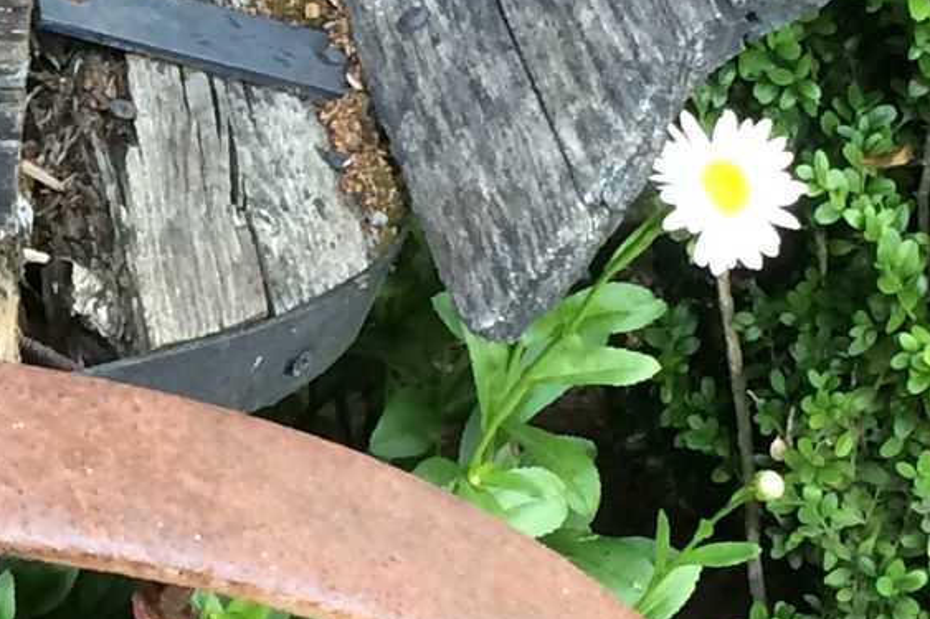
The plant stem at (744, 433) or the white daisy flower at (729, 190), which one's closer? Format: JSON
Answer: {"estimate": "white daisy flower"}
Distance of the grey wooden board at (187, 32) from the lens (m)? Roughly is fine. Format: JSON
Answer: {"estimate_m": 1.3}
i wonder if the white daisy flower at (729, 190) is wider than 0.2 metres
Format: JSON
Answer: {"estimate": false}
